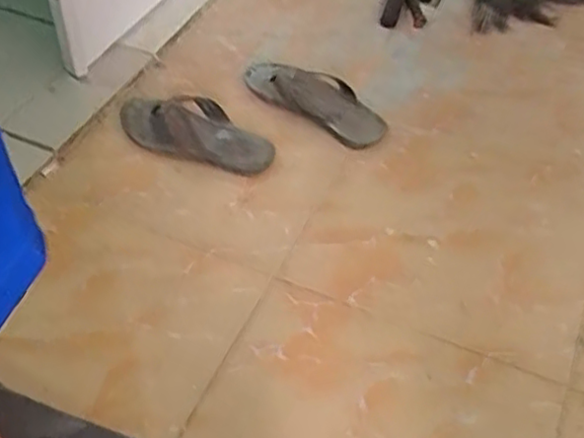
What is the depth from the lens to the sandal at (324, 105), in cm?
112.6
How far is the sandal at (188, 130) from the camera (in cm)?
107.1
